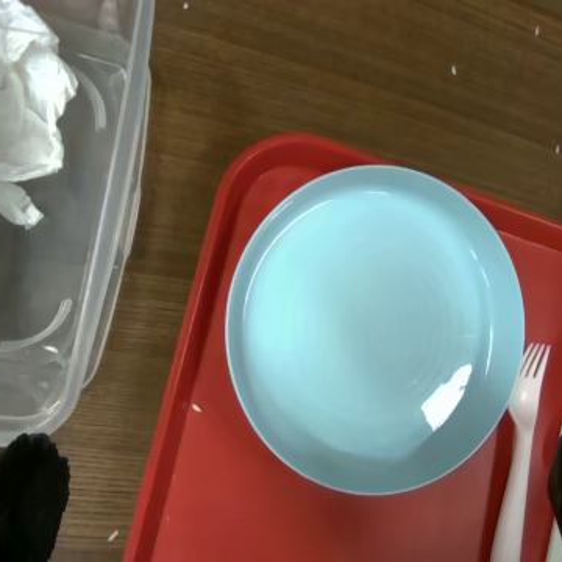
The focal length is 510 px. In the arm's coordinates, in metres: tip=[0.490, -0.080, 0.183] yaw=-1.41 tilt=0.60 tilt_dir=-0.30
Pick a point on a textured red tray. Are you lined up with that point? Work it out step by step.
Textured red tray: pixel (230, 508)
Where the gripper would land if lowered vertically: (205, 367)
Error right in the image ~ 0.015 m
Error up in the image ~ -0.077 m
Image right, in the arm's axes = (cos(yaw), sin(yaw)) = (cos(-1.41), sin(-1.41)) = (0.160, -0.987)
Image up, in the arm's axes = (-sin(yaw), cos(yaw)) = (0.987, 0.160)
Move = error right * image right + error up * image up = 0.015 * (0.160, -0.987) + (-0.077) * (0.987, 0.160) = (-0.074, -0.027) m
Goal = tip + move = (0.490, -0.080) + (-0.074, -0.027) = (0.416, -0.107) m
Length of the move = sqrt((-0.074)**2 + (-0.027)**2) = 0.079 m
Lined up (within 0.02 m)? 0.079 >= 0.02, so no
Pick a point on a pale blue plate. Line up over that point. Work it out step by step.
Pale blue plate: pixel (375, 330)
Where the gripper would land if lowered vertically: (205, 367)
Error right in the image ~ 0.099 m
Error up in the image ~ 0.020 m
Image right, in the arm's axes = (cos(yaw), sin(yaw)) = (cos(-1.41), sin(-1.41)) = (0.160, -0.987)
Image up, in the arm's axes = (-sin(yaw), cos(yaw)) = (0.987, 0.160)
Move = error right * image right + error up * image up = 0.099 * (0.160, -0.987) + 0.020 * (0.987, 0.160) = (0.036, -0.095) m
Goal = tip + move = (0.490, -0.080) + (0.036, -0.095) = (0.526, -0.175) m
Length of the move = sqrt(0.036**2 + (-0.095)**2) = 0.102 m
Lined up before moving (within 0.02 m)? 0.102 >= 0.02, so no
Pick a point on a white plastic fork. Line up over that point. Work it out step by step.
White plastic fork: pixel (523, 403)
Where the gripper would land if lowered vertically: (205, 367)
Error right in the image ~ 0.203 m
Error up in the image ~ -0.026 m
Image right, in the arm's axes = (cos(yaw), sin(yaw)) = (cos(-1.41), sin(-1.41)) = (0.160, -0.987)
Image up, in the arm's axes = (-sin(yaw), cos(yaw)) = (0.987, 0.160)
Move = error right * image right + error up * image up = 0.203 * (0.160, -0.987) + (-0.026) * (0.987, 0.160) = (0.007, -0.205) m
Goal = tip + move = (0.490, -0.080) + (0.007, -0.205) = (0.497, -0.285) m
Length of the move = sqrt(0.007**2 + (-0.205)**2) = 0.205 m
Lined up before moving (within 0.02 m)? 0.205 >= 0.02, so no
